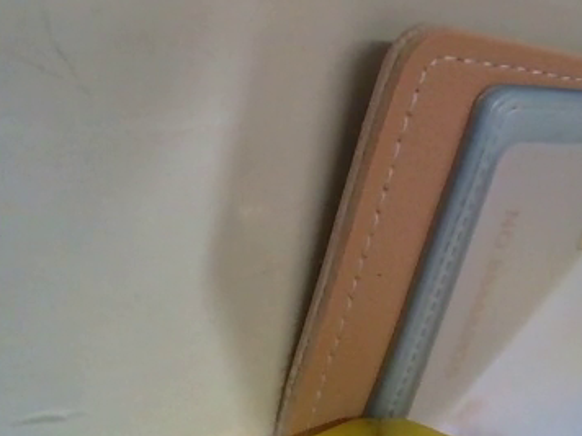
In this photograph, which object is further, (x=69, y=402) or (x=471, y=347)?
(x=471, y=347)

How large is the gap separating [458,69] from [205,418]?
5.0 cm

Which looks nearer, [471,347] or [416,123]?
[416,123]

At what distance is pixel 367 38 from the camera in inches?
2.68

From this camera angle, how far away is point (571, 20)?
8.7 centimetres

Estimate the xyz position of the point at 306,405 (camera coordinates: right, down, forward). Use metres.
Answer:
(0.002, 0.024, 0.082)

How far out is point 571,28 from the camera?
0.287 ft

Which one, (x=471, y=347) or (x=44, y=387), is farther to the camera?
(x=471, y=347)

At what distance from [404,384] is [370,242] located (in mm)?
25

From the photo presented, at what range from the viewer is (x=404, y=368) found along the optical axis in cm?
8.5

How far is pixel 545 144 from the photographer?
8.1 cm

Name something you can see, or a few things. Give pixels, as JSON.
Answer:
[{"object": "pale credit card", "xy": [548, 298]}]

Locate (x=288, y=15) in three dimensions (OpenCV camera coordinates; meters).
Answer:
(0.000, -0.019, 0.062)

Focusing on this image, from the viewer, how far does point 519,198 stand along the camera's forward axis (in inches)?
3.28

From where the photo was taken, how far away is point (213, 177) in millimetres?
65

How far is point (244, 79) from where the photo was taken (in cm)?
6.2

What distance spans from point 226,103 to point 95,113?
1.2cm
